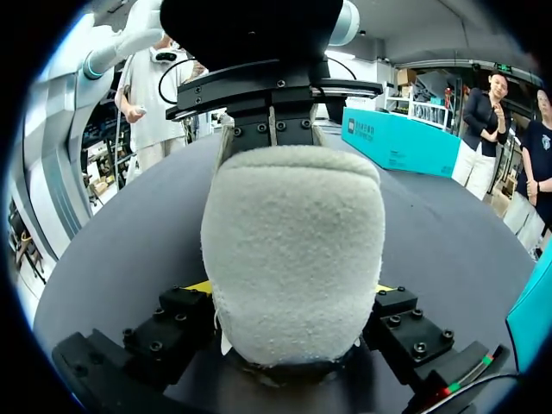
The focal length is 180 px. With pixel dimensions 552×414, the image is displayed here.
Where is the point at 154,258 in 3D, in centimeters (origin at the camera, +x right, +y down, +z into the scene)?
(-14.8, 5.1, 15.5)

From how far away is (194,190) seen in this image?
0.287 m

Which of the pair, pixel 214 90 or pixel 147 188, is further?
pixel 147 188

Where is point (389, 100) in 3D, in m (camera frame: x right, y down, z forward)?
(2.583, -2.897, 3.511)

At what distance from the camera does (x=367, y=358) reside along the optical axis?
87 millimetres

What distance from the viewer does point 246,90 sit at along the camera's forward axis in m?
0.077

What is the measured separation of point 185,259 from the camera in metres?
0.160

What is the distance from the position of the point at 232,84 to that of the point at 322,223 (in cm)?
8.5

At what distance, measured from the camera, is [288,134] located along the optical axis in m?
0.093

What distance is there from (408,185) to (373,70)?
4.974 meters

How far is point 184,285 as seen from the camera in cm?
13.4

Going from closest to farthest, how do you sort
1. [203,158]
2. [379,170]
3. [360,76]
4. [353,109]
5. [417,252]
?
[417,252]
[379,170]
[203,158]
[353,109]
[360,76]

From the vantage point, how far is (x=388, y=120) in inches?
13.69

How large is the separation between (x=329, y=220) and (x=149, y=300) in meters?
0.169

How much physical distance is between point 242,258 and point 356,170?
4.7cm

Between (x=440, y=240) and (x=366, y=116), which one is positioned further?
(x=366, y=116)

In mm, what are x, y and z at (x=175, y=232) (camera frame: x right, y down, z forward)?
(-142, 25, 192)

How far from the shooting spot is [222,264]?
0.057 meters

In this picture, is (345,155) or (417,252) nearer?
(345,155)

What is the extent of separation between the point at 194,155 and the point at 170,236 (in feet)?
1.268

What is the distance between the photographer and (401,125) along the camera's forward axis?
1.089 ft

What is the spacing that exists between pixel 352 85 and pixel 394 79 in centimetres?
548.9

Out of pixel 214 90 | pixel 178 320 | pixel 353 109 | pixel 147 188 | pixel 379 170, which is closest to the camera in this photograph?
pixel 178 320
